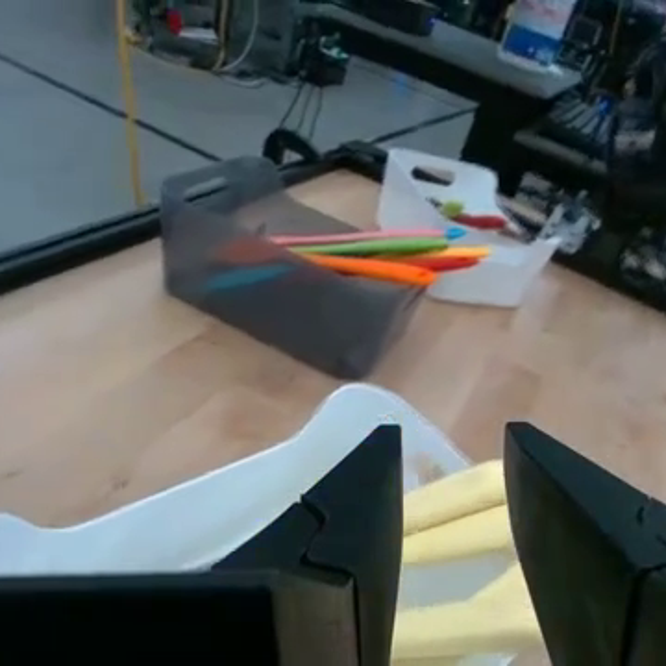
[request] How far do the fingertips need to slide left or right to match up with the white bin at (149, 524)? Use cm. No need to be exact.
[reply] 11 to the left
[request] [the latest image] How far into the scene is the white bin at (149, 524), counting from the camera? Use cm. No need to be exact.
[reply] 24
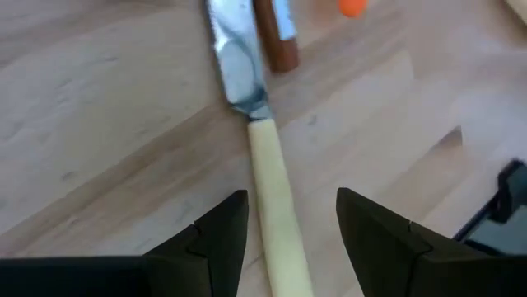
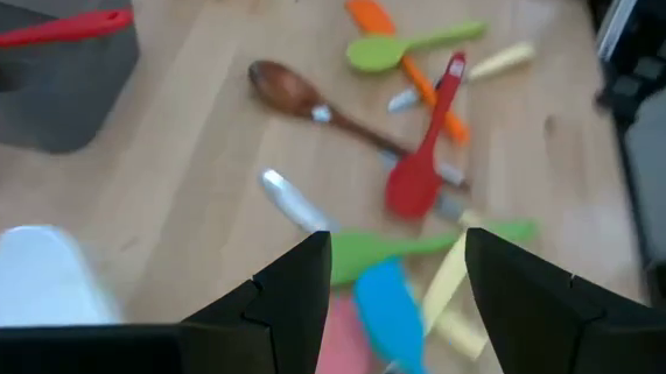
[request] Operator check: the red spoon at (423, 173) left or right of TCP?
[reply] right
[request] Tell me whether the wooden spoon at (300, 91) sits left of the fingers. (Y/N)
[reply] Y
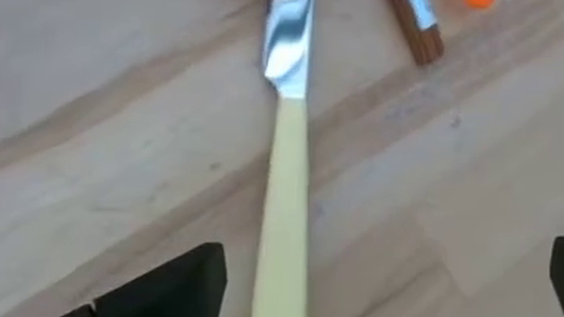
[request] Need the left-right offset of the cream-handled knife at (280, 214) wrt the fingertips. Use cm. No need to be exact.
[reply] 3 to the left
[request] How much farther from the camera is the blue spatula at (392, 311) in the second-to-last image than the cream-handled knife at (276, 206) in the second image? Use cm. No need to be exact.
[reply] 13
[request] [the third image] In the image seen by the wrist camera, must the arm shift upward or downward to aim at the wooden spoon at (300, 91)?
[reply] up
